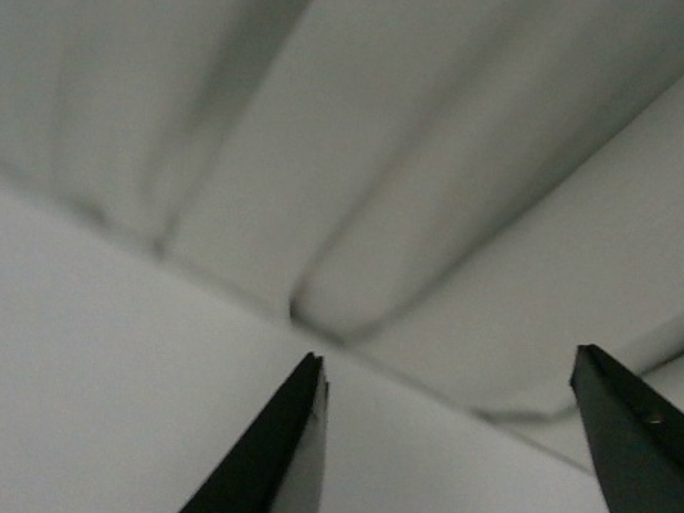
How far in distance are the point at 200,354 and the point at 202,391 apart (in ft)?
0.07

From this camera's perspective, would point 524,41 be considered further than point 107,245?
No

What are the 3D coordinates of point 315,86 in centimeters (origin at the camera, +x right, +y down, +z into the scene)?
(-0.9, -5.9, 21.0)

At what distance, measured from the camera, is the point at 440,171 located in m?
0.25

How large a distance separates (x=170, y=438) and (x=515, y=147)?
0.23 meters

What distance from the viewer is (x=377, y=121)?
0.22 metres

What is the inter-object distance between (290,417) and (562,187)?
18.1cm

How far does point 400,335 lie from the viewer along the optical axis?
12.96 inches

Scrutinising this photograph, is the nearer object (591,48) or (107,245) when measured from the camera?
(591,48)

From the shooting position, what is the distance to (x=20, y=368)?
12.60 inches

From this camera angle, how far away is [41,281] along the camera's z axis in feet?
1.14

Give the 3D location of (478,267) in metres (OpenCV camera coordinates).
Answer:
(0.061, 0.005, 0.271)

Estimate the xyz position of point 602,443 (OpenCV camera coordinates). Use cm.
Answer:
(3.8, 2.7, 8.8)

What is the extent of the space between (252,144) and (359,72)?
0.06 m

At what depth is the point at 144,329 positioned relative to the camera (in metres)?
0.36

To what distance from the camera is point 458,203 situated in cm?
25.7

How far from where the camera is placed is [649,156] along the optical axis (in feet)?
0.66

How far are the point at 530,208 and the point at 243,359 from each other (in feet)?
0.66

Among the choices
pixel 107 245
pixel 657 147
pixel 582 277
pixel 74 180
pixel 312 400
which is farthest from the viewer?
pixel 107 245

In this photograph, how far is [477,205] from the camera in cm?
25.6

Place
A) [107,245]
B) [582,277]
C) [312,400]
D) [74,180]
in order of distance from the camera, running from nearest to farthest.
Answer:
1. [312,400]
2. [582,277]
3. [74,180]
4. [107,245]

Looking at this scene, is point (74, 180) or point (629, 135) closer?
point (629, 135)

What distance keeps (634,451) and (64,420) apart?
11.80 inches
